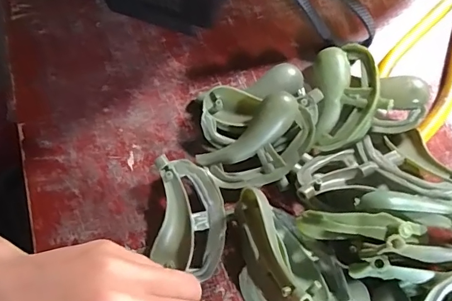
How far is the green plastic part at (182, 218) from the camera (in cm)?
23.7
